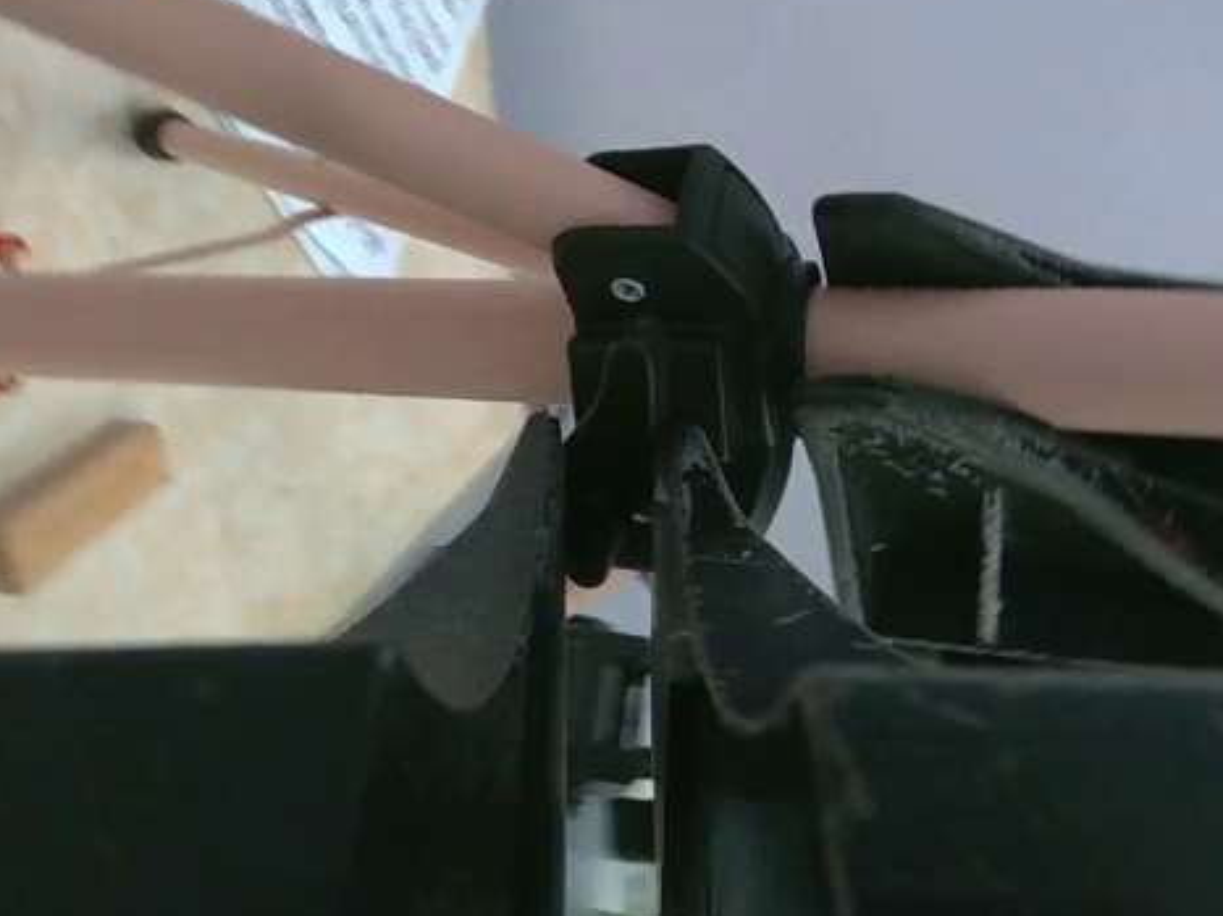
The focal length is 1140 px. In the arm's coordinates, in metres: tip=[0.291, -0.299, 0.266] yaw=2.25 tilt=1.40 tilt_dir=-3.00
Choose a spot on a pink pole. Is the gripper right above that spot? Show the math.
Pink pole: pixel (455, 339)
Where the gripper would land: (616, 446)
Offset right in the image ≈ 0.015 m, ignoring height (the point only appears left of the landing spot because of the viewpoint)
Offset up in the image ≈ 0.016 m
Image right, in the arm's axes = (cos(yaw), sin(yaw)) = (cos(2.25), sin(2.25)) = (-0.628, 0.778)
Image up, in the arm's axes = (-sin(yaw), cos(yaw)) = (-0.778, -0.628)
Move = offset right · image right + offset up · image up = 0.015 · (-0.628, 0.778) + 0.016 · (-0.778, -0.628) = (-0.022, 0.002) m
Target = tip + move = (0.291, -0.299) + (-0.022, 0.002) = (0.269, -0.297) m
Distance to move = √((-0.022)² + 0.002²) = 0.022 m
Lined up (within 0.02 m)? 0.022 ≥ 0.02, so no
